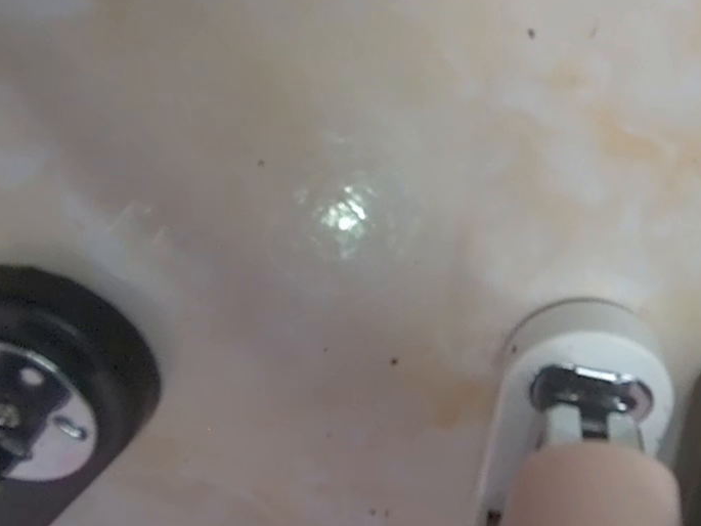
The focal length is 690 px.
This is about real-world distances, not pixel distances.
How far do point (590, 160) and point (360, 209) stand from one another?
3.5cm

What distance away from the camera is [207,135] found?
10.6 cm

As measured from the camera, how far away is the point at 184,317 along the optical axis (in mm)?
126

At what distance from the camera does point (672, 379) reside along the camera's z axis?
0.356 ft

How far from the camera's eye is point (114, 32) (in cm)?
10.1

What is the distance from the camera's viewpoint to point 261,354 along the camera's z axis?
0.127 m

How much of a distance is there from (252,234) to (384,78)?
0.109ft

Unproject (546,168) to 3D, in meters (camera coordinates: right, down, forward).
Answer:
(0.028, -0.013, 0.095)

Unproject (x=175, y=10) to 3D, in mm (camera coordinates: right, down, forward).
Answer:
(-22, -32, 97)

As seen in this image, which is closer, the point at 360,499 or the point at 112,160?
the point at 112,160

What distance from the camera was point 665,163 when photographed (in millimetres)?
89

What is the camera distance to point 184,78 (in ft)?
0.335

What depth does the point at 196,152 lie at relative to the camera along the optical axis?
0.108m

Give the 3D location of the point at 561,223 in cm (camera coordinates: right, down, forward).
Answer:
(3.1, -0.5, 9.9)

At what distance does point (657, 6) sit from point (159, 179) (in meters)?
0.076

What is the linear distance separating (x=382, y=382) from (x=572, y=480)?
0.148 ft

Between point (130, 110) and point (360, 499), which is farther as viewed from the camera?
point (360, 499)

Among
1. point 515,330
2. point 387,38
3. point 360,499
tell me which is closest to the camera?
point 387,38

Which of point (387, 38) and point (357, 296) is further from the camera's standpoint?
point (357, 296)

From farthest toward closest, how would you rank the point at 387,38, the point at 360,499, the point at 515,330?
the point at 360,499 → the point at 515,330 → the point at 387,38

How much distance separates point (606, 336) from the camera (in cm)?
10.0
